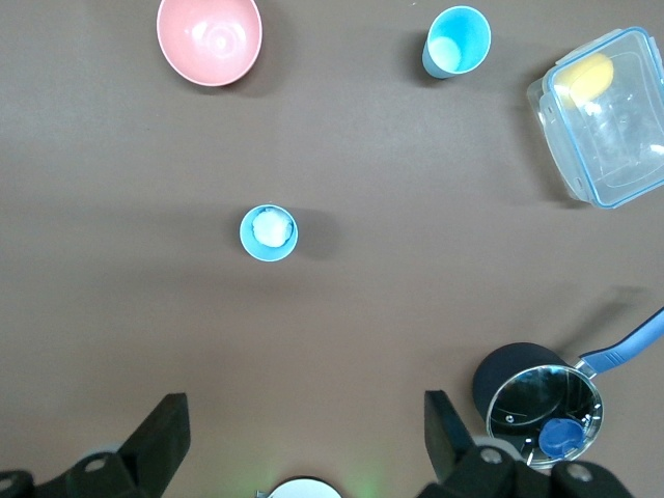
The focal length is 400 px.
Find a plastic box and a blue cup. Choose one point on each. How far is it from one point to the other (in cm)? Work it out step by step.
Plastic box: at (598, 103), depth ≈ 52.1 cm
Blue cup: at (458, 44), depth ≈ 55.0 cm
Gap in the image plane ≈ 19.7 cm
Depth gap = 55.0 - 52.1 = 2.9 cm
Total distance = √(gap in the image plane² + depth gap²) = √(19.7² + 2.9²) = 19.9 cm
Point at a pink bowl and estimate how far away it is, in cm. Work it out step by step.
Pixel: (211, 38)
Edges: (159, 43), (260, 43)
Size in pixels = 260 - 159 = 101 px
Real size ≈ 13.0 cm
Distance = focal length × real size / size in pixels = 400 × 13.0 / 101 = 51.5 cm
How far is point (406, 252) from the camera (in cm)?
62.1
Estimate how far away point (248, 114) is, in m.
0.58
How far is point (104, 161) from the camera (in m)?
0.59
